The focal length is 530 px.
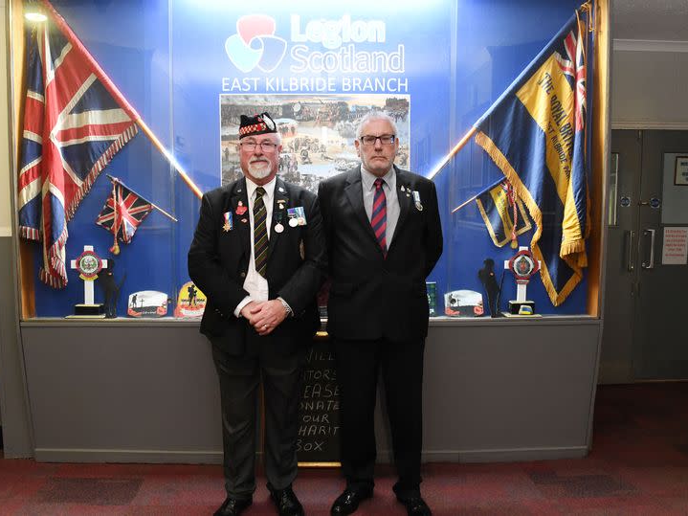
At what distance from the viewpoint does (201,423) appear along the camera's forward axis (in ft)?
9.13

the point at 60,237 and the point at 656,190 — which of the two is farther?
the point at 656,190

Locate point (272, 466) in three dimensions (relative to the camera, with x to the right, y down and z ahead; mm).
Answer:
(-321, 932, 2347)

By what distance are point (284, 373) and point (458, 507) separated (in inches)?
40.6

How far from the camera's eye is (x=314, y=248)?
230 cm

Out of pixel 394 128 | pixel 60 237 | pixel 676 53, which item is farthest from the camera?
pixel 676 53

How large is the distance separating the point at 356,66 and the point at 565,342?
186 centimetres

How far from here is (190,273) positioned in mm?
2258

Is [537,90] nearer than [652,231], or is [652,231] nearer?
[537,90]

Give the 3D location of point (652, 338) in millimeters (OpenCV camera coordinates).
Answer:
(2518, 657, 4363)

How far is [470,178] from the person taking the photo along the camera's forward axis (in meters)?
2.90

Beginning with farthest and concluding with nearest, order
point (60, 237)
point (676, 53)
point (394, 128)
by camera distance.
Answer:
point (676, 53) > point (60, 237) > point (394, 128)

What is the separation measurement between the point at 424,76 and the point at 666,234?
272 cm

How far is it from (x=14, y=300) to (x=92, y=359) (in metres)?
0.52

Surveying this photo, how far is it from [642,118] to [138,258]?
12.6ft

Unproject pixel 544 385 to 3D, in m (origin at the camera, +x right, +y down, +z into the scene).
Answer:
(1.09, 0.69, 2.87)

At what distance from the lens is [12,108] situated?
2643mm

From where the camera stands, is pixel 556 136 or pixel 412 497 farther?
pixel 556 136

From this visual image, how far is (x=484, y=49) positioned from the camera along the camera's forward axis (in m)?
2.85

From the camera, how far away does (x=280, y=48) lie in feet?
9.21

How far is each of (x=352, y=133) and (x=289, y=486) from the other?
1794 mm

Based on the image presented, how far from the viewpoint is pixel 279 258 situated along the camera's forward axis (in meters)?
2.26

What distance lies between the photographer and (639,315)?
14.2 feet
